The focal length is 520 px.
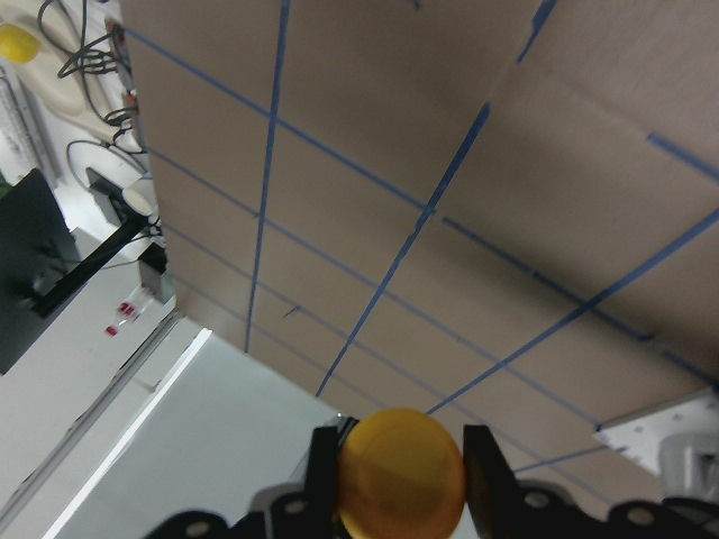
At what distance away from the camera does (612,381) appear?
77.4 centimetres

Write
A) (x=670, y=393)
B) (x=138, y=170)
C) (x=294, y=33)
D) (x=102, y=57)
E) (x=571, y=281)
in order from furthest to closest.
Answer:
(x=138, y=170) > (x=102, y=57) > (x=670, y=393) > (x=571, y=281) > (x=294, y=33)

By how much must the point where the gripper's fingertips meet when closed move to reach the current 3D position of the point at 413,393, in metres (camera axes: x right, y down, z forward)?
(0.105, 0.213, 0.995)

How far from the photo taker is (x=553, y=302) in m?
0.703

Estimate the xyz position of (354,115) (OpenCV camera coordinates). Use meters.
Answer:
(-0.008, -0.184, 0.614)

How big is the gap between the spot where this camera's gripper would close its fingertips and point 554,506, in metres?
0.058

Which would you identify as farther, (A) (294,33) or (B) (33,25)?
(B) (33,25)

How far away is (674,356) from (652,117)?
358mm

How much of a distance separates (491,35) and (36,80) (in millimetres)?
950

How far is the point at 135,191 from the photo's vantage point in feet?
3.483

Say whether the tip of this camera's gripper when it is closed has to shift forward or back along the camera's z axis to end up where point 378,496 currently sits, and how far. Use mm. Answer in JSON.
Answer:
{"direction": "back", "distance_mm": 20}

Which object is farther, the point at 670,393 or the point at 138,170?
the point at 138,170

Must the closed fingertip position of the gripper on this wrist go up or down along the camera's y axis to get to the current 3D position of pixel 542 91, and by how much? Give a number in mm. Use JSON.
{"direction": "up", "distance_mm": 224}

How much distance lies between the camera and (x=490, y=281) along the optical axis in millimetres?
730

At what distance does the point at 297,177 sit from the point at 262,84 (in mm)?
151

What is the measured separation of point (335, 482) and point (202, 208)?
87.9cm

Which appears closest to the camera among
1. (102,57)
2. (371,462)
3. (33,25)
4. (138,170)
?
(371,462)

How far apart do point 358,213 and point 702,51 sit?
1.485 feet

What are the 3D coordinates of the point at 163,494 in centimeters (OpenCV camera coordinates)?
(-87.3, 99.0, 230.3)

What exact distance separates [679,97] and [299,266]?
66.1 centimetres

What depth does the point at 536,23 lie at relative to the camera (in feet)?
1.443

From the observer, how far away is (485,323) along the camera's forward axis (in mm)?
816

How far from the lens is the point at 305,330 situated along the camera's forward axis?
1.174 m

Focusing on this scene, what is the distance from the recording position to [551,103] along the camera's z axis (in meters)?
0.489

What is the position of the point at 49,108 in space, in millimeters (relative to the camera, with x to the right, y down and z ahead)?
(-645, -338, 1079)

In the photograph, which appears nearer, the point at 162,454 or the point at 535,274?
the point at 535,274

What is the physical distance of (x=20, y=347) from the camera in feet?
4.061
